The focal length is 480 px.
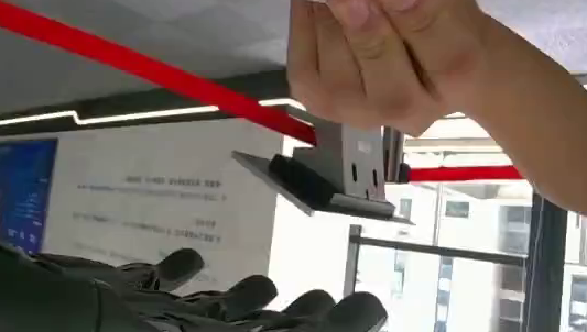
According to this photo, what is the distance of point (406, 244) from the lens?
3.919 m

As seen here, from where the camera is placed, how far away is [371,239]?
4.067 metres

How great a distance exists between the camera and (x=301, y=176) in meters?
1.242

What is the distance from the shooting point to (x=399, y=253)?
3927 millimetres

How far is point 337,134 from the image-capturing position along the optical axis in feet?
4.002

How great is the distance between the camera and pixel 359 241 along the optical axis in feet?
13.496

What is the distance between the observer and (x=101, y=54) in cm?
81.2

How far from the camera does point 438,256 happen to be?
377.0 centimetres
